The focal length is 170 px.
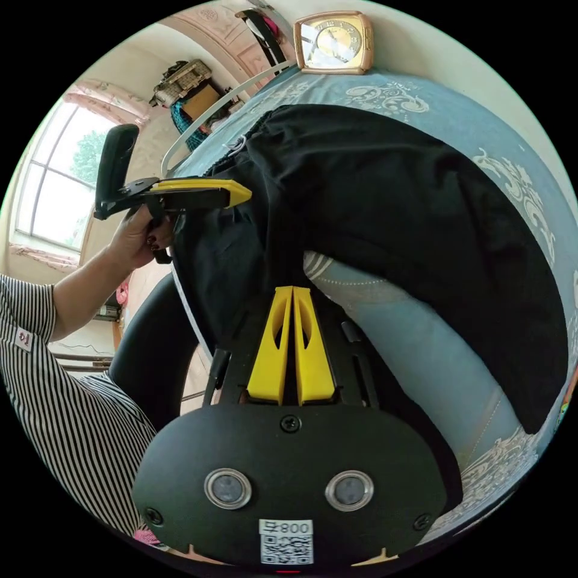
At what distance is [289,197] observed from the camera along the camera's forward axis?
0.199 metres

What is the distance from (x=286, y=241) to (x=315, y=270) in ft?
0.159

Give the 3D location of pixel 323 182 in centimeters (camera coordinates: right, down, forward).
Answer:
(4.2, -14.6, 19.0)

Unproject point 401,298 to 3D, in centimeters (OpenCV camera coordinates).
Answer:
(11.0, 0.5, 14.9)

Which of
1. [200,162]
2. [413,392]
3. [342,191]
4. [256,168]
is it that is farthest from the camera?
[200,162]

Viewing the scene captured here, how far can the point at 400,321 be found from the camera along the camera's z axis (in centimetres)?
14.6

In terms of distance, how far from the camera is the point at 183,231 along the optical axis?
0.891 feet

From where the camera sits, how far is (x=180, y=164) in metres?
0.448

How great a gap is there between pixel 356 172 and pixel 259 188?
144mm

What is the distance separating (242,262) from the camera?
0.217 metres

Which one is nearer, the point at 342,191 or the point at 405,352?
the point at 405,352

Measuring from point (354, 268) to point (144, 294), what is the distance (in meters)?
2.269

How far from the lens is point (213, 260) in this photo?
0.244 metres

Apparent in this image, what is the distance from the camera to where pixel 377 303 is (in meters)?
0.158

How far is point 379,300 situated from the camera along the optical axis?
15.8 centimetres

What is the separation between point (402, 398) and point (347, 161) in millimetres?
287

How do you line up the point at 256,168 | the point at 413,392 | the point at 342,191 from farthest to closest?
the point at 256,168, the point at 342,191, the point at 413,392

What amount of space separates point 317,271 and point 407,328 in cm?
11.2

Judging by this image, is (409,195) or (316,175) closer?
(409,195)

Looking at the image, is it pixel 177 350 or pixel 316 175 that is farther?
pixel 177 350

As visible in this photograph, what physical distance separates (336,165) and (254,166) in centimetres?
14.8

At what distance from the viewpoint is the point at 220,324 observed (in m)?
0.222

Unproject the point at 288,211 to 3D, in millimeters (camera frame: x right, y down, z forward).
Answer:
(-4, -100, 191)
